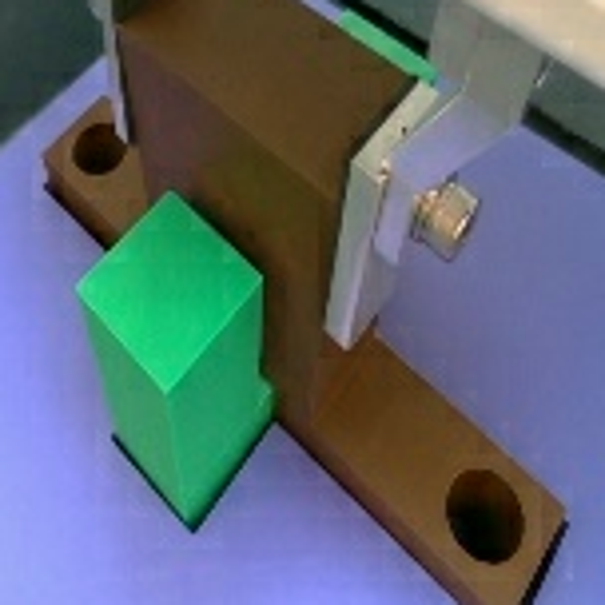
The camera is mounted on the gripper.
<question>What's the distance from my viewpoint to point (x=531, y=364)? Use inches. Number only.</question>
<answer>7.8</answer>
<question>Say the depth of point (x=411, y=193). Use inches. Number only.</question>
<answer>4.4</answer>
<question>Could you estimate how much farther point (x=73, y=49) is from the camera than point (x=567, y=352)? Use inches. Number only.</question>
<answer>4.5</answer>
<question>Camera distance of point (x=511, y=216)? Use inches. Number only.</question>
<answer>8.8</answer>
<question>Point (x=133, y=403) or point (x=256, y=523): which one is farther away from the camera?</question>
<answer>point (x=256, y=523)</answer>
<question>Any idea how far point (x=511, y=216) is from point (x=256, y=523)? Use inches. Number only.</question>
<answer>4.7</answer>
